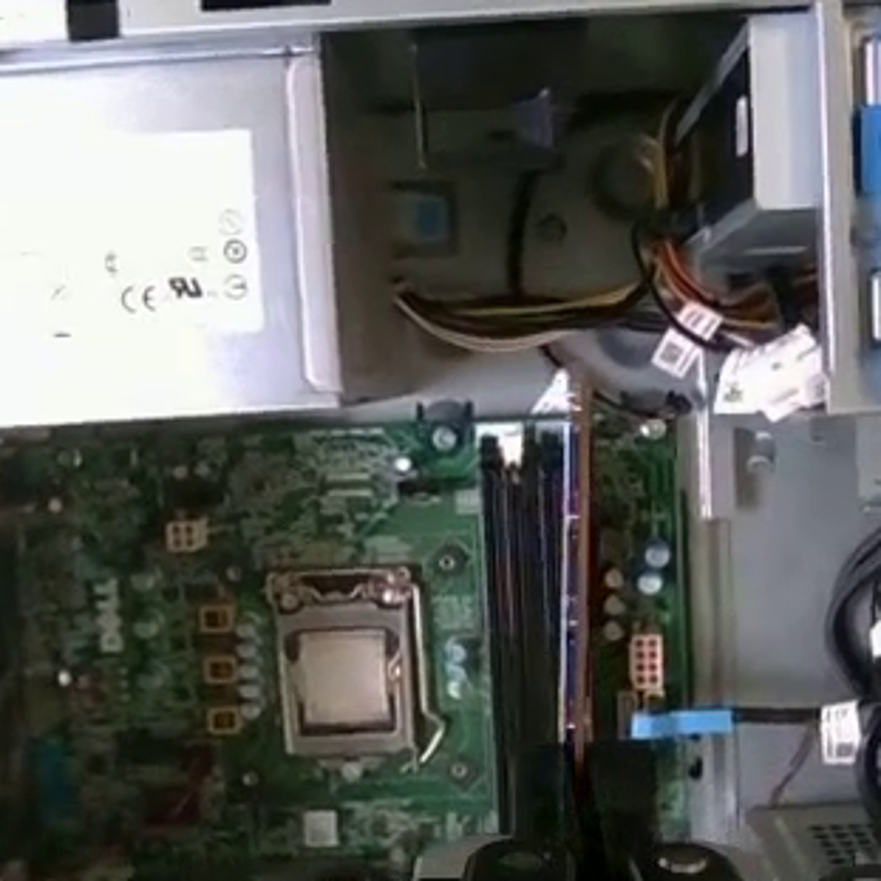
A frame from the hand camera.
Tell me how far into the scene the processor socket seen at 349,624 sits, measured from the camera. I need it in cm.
about 39.1 centimeters

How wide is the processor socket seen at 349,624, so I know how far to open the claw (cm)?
about 5.0 centimeters

